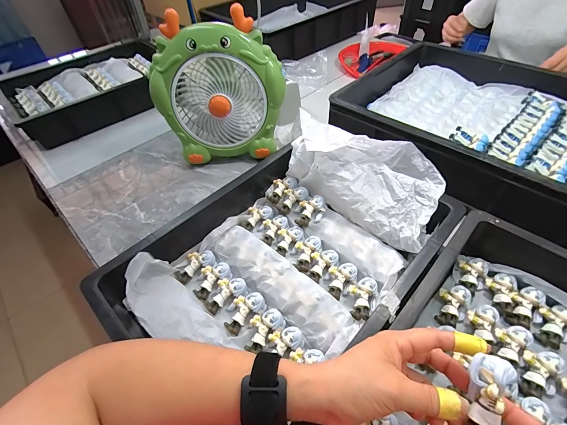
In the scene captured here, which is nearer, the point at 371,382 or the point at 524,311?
the point at 371,382

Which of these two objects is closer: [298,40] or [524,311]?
[524,311]

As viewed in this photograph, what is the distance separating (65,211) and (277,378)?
27.96 inches

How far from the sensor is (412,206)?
0.441 metres

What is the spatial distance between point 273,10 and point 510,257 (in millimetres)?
1400

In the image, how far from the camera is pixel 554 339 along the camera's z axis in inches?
14.41

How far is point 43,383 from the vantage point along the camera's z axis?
22.7 cm

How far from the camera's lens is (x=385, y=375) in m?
0.218

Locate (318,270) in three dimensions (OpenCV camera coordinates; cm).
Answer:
(5.3, 8.8, 44.0)

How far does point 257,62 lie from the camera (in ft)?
1.725

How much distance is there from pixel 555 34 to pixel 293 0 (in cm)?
101.5

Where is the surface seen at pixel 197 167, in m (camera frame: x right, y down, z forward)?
(-0.205, -0.107, 0.690)

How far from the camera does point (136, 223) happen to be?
1.947 feet

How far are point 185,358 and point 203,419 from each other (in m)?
0.048

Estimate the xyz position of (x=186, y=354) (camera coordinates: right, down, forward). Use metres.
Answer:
(-0.082, 0.120, 0.245)

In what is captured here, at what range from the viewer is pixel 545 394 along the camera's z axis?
337 mm

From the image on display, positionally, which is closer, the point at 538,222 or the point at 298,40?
the point at 538,222

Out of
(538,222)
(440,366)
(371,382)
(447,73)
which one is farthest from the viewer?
(447,73)

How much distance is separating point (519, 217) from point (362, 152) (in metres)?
0.268

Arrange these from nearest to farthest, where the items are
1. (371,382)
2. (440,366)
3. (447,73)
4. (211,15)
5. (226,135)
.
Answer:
(371,382), (440,366), (226,135), (447,73), (211,15)

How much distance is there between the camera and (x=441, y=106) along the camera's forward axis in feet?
2.202

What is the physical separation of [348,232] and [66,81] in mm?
1270

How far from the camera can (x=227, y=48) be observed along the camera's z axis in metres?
0.507
